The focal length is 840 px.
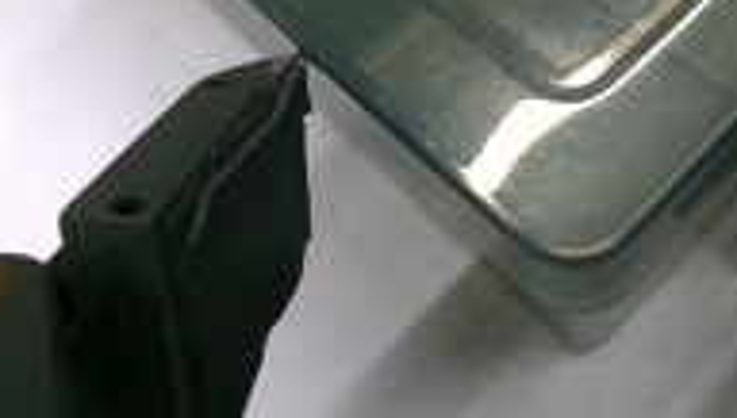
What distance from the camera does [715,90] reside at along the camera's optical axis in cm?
7.4

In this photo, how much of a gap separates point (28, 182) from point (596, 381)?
100mm

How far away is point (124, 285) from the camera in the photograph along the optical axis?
7.2 cm

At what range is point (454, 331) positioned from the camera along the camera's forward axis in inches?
4.89

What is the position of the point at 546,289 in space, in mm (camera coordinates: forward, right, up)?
(76, 16, -7)

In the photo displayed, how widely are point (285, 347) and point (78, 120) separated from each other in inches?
2.32

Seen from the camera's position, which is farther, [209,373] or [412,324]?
[412,324]

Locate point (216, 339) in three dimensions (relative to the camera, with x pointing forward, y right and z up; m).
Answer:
(0.078, -0.013, -0.011)

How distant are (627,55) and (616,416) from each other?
0.187ft

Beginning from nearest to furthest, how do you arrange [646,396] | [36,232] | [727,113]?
[727,113], [646,396], [36,232]

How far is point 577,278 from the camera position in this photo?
73mm

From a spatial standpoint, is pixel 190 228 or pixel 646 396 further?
pixel 646 396

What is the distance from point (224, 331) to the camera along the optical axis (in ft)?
0.26

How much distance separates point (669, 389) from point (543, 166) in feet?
0.17

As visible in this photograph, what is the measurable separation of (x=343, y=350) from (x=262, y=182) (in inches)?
1.88

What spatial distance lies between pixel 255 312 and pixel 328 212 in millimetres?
53

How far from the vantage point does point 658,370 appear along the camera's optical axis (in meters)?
0.11

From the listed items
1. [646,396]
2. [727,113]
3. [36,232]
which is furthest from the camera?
[36,232]

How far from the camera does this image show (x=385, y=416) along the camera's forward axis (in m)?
0.12

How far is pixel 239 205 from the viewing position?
82 mm

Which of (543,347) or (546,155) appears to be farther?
(543,347)

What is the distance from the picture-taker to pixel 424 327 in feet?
0.41

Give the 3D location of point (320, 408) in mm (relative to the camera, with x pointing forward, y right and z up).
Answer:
(125, -6, -28)
